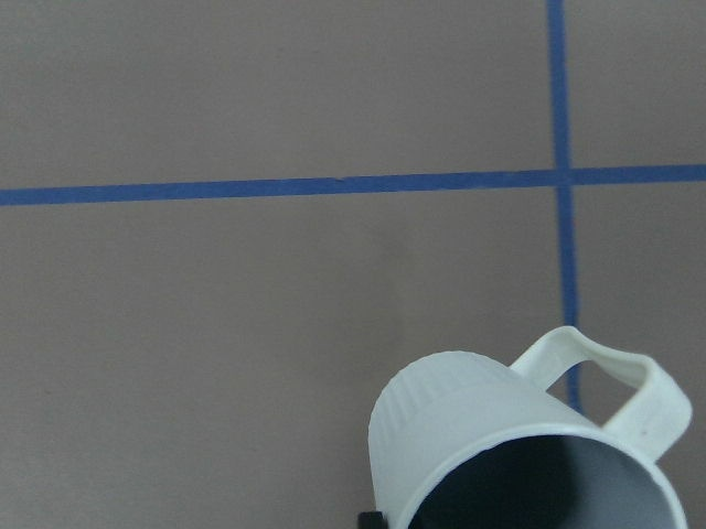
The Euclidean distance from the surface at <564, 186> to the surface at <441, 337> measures 4.5 in.
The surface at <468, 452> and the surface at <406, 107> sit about 8.7 in from each other.
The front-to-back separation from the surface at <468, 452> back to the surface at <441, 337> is 6.8 in.
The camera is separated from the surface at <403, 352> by 12.2 in.
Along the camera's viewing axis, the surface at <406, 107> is 12.0 in out.
